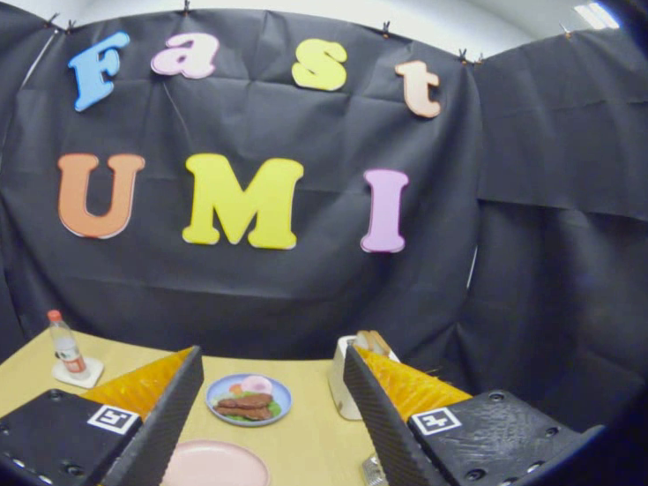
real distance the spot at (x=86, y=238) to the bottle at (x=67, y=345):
0.432 m
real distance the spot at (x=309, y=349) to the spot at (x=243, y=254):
0.440 m
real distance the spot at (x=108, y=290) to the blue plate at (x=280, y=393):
0.637 m
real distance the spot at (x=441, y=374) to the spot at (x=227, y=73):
1.584 m
